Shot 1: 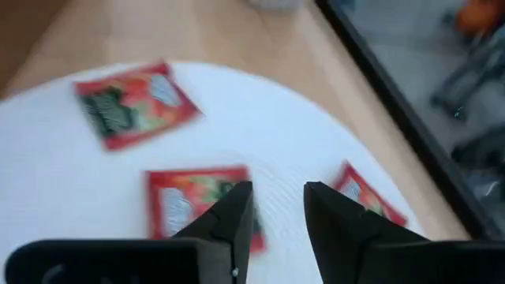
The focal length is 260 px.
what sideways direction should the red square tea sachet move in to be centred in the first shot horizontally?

right

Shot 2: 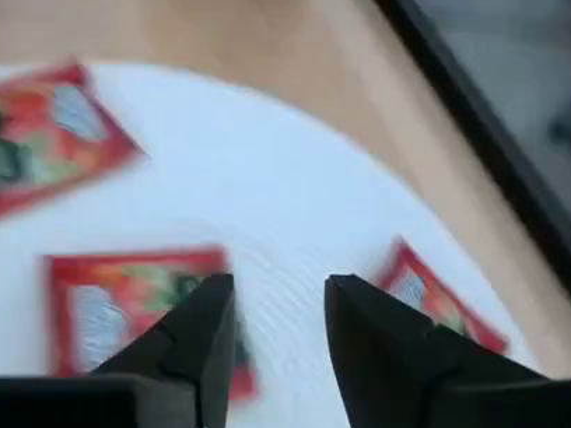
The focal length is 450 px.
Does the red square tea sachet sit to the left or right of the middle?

left

